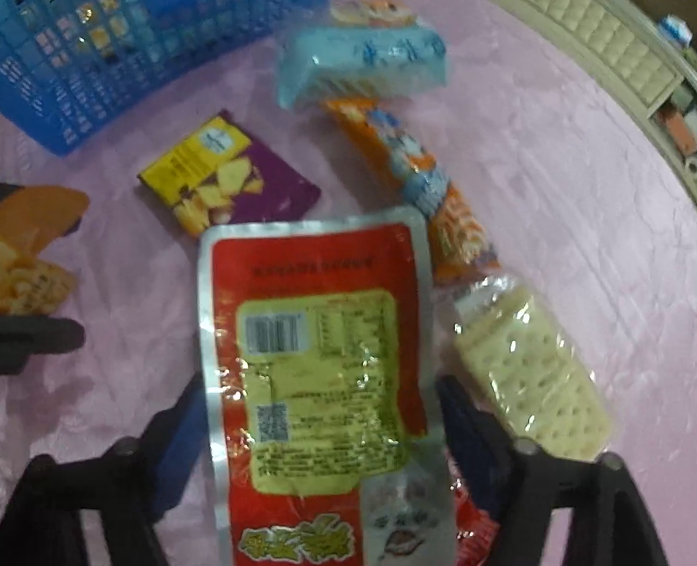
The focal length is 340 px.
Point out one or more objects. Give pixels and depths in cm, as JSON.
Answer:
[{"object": "red foil pouch", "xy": [318, 388], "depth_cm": 10.0}]

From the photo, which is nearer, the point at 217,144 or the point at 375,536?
the point at 375,536

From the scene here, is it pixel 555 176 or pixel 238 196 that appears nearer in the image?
pixel 238 196

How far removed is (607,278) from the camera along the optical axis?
4.93 inches

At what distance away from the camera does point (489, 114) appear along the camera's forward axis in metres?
0.144

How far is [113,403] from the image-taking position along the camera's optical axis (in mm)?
92

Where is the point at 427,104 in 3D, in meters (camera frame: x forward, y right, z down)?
(0.141, 0.039, -0.085)

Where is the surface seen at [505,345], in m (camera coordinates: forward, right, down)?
(0.096, 0.049, 0.019)

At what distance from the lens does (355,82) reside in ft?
0.397

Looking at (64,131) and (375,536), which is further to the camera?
(64,131)

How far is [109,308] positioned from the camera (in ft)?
0.334

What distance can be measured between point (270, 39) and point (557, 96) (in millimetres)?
178

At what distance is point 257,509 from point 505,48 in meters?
0.279

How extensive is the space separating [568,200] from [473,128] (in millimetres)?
58

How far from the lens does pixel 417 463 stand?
0.093m

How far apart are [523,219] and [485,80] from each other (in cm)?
9.0

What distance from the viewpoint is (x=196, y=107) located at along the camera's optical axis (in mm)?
130

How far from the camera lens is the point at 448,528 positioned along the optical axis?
0.083 meters
